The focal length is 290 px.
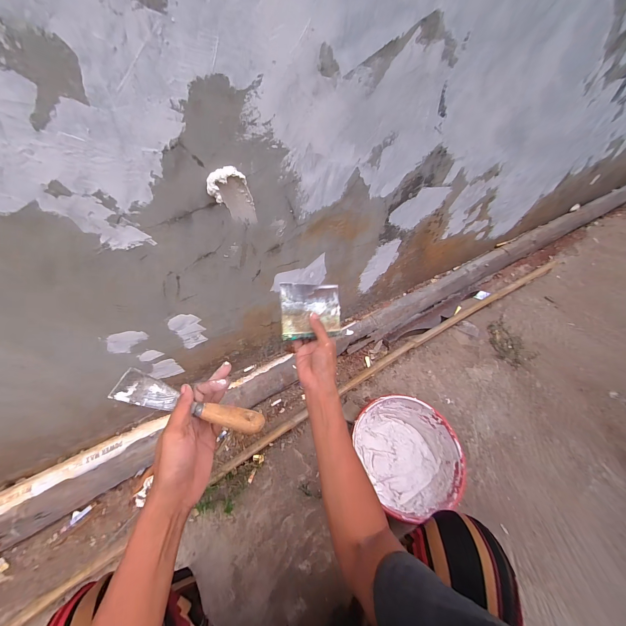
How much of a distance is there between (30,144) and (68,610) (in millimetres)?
451

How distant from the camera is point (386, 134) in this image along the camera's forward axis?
0.476 meters

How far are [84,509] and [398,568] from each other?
66.4 centimetres

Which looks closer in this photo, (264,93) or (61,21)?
(61,21)

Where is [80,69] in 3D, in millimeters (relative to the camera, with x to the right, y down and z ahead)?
(-201, -211, 248)

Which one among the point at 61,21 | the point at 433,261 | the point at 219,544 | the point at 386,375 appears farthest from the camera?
the point at 433,261

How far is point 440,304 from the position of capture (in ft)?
3.262

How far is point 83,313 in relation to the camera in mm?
415

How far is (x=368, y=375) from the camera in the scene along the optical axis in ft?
2.582

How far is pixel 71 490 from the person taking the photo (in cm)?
58.8

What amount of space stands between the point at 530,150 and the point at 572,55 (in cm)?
21.7

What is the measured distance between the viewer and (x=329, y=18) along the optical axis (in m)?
0.319

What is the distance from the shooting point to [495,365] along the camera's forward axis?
92.1 cm

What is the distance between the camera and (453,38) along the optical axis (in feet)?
1.375

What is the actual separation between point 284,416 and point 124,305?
1.563 feet

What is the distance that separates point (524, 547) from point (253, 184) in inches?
37.23

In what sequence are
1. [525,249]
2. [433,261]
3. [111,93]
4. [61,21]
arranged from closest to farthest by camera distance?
[61,21]
[111,93]
[433,261]
[525,249]

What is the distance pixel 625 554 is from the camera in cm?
65.6

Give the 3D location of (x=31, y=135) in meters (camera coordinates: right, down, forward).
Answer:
(-0.255, -0.161, 0.260)

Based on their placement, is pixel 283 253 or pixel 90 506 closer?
pixel 283 253

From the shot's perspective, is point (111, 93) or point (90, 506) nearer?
point (111, 93)

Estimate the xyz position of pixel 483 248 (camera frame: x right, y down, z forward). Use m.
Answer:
(0.678, -0.256, 1.136)

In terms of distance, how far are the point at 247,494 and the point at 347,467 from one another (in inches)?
14.79
